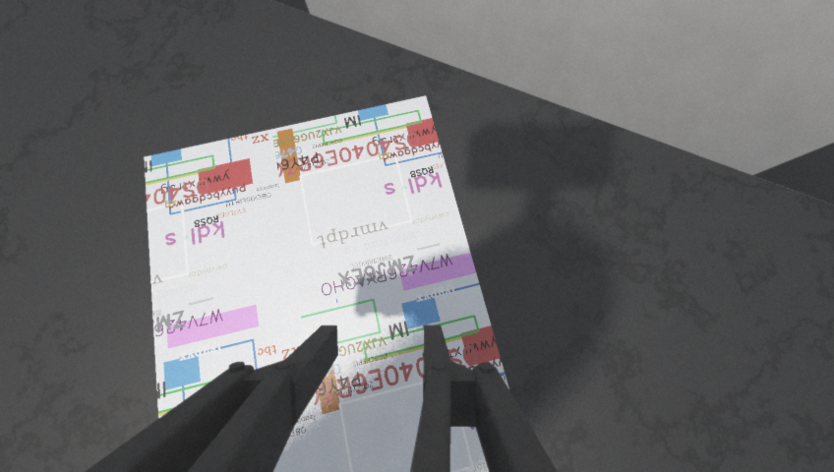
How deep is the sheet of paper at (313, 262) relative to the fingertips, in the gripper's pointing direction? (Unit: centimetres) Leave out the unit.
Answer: 6.7
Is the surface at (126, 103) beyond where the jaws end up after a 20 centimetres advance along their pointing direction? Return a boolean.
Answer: False
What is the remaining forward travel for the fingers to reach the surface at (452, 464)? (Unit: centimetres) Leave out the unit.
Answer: 3.3
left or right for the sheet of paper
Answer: left
